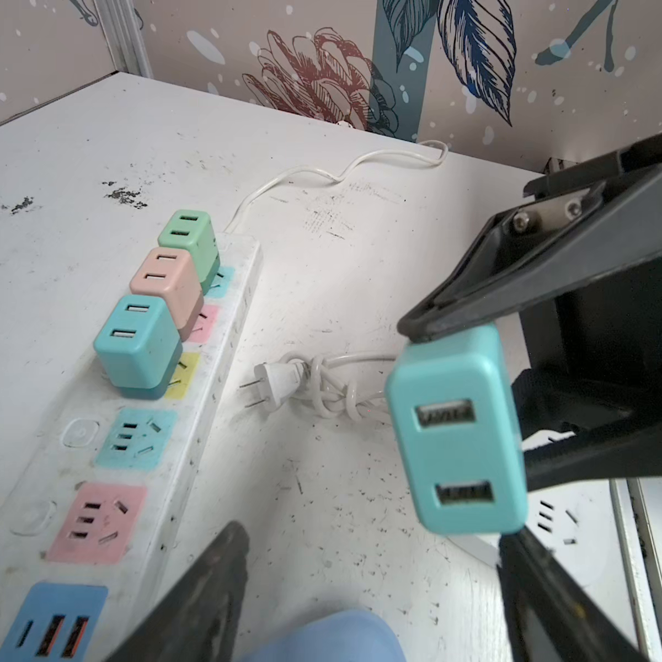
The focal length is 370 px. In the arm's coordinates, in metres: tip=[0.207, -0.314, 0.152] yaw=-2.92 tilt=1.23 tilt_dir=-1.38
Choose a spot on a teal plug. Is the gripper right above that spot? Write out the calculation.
Teal plug: at (449, 396)
Spot straight below the gripper: (347, 613)
Offset right in the image ≈ 0.014 m
Offset up in the image ≈ 0.015 m
Image right, in the arm's axes = (cos(yaw), sin(yaw)) = (cos(-2.92), sin(-2.92)) = (-0.976, -0.220)
Image up, in the arm's axes = (-sin(yaw), cos(yaw)) = (0.220, -0.976)
Move = offset right × image right + offset up × image up = 0.014 × (-0.976, -0.220) + 0.015 × (0.220, -0.976) = (-0.010, -0.018) m
Goal = tip + move = (0.207, -0.314) + (-0.010, -0.018) = (0.197, -0.332) m
Distance to move = √((-0.010)² + (-0.018)²) = 0.021 m
Lined up (within 0.02 m)? 0.021 ≥ 0.02, so no
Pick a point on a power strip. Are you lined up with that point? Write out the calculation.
Power strip: at (71, 553)
Spot straight below the gripper: (347, 613)
Offset right in the image ≈ -0.132 m
Offset up in the image ≈ 0.020 m
Image right, in the arm's axes = (cos(yaw), sin(yaw)) = (cos(-2.92), sin(-2.92)) = (-0.976, -0.220)
Image up, in the arm's axes = (-sin(yaw), cos(yaw)) = (0.220, -0.976)
Move = offset right × image right + offset up × image up = -0.132 × (-0.976, -0.220) + 0.020 × (0.220, -0.976) = (0.133, 0.010) m
Goal = tip + move = (0.207, -0.314) + (0.133, 0.010) = (0.340, -0.304) m
Distance to move = √(0.133² + 0.010²) = 0.133 m
Lined up (within 0.02 m)? 0.133 ≥ 0.02, so no
